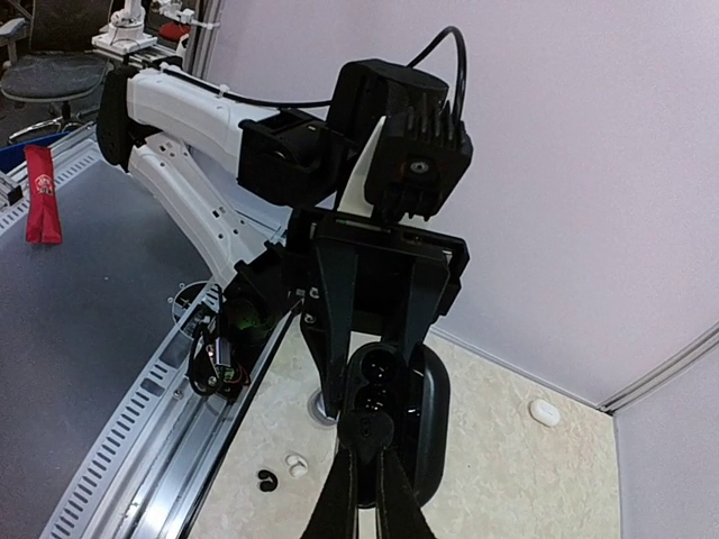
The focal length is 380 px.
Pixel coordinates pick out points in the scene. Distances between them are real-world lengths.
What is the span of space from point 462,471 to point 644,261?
16.93 inches

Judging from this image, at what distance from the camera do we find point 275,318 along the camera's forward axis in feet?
1.296

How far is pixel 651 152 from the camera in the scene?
39.7cm

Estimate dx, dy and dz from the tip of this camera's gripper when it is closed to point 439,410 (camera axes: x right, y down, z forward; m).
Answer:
(0.026, -0.003, 0.033)

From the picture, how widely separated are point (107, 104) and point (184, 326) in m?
0.293

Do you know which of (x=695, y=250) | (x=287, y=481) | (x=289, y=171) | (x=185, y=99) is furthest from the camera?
(x=695, y=250)

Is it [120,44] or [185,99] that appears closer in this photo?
[185,99]

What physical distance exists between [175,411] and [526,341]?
0.597 metres

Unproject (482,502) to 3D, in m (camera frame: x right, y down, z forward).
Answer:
(0.172, 0.333, 0.455)

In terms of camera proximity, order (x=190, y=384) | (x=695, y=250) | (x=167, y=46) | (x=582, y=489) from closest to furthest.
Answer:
(x=190, y=384), (x=695, y=250), (x=582, y=489), (x=167, y=46)

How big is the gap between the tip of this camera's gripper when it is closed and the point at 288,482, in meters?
0.365

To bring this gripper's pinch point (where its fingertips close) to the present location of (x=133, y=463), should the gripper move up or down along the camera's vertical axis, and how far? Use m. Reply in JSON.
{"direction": "down", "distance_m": 0.160}

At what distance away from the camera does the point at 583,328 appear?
613 millimetres

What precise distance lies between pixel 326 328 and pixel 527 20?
1.381ft

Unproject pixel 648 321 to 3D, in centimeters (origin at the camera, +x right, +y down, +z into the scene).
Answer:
(52.8, 9.9, 56.3)

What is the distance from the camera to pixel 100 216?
51.1 cm

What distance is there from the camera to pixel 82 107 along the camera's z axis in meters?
1.465

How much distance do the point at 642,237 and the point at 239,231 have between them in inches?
22.21

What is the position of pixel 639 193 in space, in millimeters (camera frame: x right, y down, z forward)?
(394, -105, 437)

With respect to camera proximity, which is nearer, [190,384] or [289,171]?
[289,171]

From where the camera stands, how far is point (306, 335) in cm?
21.0

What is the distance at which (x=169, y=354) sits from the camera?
431 mm

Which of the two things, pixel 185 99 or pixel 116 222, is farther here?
pixel 116 222

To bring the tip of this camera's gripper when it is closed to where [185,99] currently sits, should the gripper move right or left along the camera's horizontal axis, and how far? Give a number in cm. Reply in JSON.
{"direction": "left", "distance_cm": 16.1}

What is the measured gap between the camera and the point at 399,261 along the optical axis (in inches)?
7.66

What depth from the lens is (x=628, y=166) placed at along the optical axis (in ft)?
1.382

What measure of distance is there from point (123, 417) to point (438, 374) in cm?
39.5
